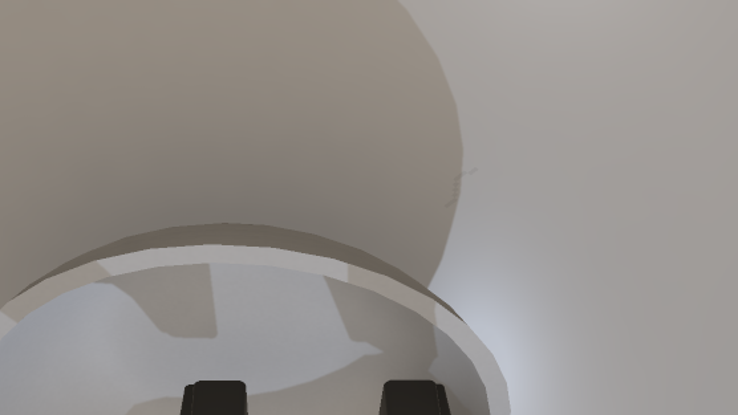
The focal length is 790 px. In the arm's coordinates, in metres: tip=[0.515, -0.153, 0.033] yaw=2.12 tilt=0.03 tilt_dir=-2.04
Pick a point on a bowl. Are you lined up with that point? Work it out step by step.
Bowl: at (264, 328)
Where the gripper would land: (312, 358)
Offset right in the picture ≈ -0.008 m
Offset up in the picture ≈ 0.007 m
Picture right, in the arm's axes = (cos(yaw), sin(yaw)) = (cos(2.12), sin(2.12)) = (-0.522, 0.853)
Picture up, in the arm's axes = (-sin(yaw), cos(yaw)) = (-0.853, -0.522)
Move = offset right · picture right + offset up · picture up = -0.008 · (-0.522, 0.853) + 0.007 · (-0.853, -0.522) = (-0.002, -0.010) m
New position = tip + move = (0.515, -0.153) + (-0.002, -0.010) = (0.513, -0.163) m
Distance to move = √((-0.002)² + (-0.010)²) = 0.010 m
Lined up (within 0.02 m)? 0.010 < 0.02, so yes
